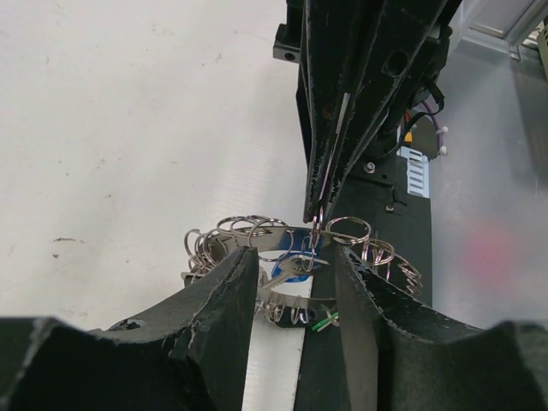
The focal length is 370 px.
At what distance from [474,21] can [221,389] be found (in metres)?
0.713

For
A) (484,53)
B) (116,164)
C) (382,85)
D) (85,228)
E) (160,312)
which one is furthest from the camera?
(484,53)

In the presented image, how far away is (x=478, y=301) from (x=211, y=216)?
0.296 m

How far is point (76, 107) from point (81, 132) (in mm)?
34

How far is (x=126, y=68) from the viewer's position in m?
0.447

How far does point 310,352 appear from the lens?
1.087 feet

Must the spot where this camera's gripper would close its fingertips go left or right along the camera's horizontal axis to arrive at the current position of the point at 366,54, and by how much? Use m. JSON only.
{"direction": "right", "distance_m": 0.028}

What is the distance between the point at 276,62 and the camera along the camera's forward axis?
49.7 cm

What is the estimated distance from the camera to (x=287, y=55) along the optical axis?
0.209 m

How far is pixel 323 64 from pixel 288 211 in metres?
0.253

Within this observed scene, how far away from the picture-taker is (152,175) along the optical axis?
1.277ft

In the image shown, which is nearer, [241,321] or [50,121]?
[241,321]

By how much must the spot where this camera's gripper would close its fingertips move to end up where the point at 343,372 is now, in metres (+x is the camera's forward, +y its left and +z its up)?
(0.178, -0.054, -0.129)

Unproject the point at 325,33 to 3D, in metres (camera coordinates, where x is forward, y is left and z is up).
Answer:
(0.143, -0.020, 0.066)

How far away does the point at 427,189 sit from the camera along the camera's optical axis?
440 millimetres

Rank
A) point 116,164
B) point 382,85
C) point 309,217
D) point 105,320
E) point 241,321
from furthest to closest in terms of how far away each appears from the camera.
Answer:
point 116,164, point 105,320, point 309,217, point 382,85, point 241,321

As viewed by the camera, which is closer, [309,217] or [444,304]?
[309,217]

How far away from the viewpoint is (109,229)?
35.5 centimetres

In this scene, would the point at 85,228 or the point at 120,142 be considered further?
the point at 120,142

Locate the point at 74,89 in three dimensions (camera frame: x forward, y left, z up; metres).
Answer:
(0.421, 0.217, 0.127)

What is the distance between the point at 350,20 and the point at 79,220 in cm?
31.2

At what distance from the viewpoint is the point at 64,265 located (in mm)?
334

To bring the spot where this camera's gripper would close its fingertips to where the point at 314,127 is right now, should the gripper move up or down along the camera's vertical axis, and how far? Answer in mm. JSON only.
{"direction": "up", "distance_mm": 54}

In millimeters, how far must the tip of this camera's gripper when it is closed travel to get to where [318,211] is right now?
35

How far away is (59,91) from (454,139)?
0.485m

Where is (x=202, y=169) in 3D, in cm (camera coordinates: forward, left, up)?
(40.2, 7.5, 3.9)

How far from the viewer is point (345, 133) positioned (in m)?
0.158
